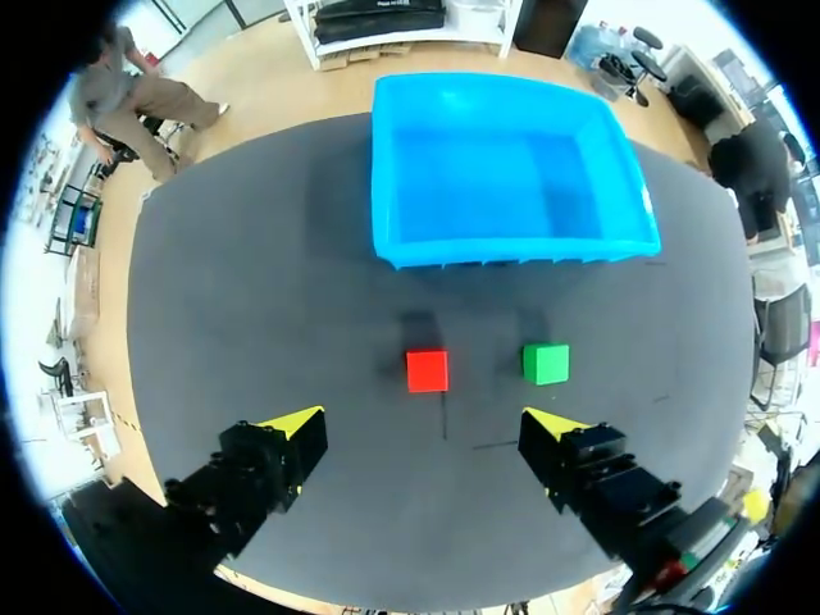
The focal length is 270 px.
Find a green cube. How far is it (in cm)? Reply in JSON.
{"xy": [545, 359], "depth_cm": 19.2}
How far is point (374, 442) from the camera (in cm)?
21.8
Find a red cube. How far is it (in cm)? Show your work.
Location: (426, 364)
Edge pixels: (427, 350), (427, 391)
Apparent span = 391 - 350 = 41 px
Actual span: about 3.1 cm
Distance from the camera = focal length * actual span / apparent span = 270 * 3.1 / 41 = 20.4 cm
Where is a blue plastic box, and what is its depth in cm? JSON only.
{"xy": [496, 167], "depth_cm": 22.4}
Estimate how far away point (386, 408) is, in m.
0.219
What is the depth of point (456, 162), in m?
0.224
